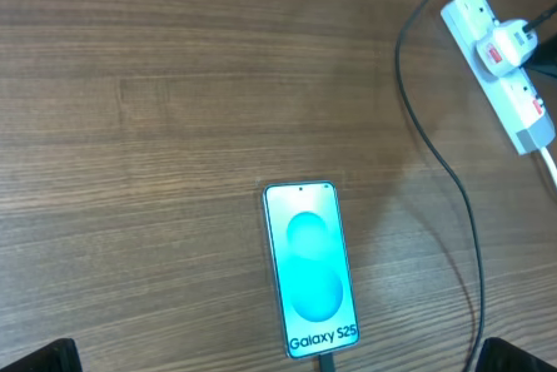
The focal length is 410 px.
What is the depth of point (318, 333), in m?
0.339
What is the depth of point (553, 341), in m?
0.463
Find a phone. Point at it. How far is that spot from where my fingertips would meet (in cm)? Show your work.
Where the fingertips would meet: at (277, 360), depth ≈ 9.5 cm
Phone: at (301, 203), depth ≈ 35.4 cm
Ahead = object depth − fingertip depth = 35.4 − 9.5 = 25.9 cm
Right of the fingertips ≈ 1.8 cm
Down from the fingertips ≈ -4.5 cm
Total distance = √(ahead² + right² + down²) = √(25.9² + 1.8² + (-4.5)²) = 26.3 cm
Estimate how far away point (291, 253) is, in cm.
34.3
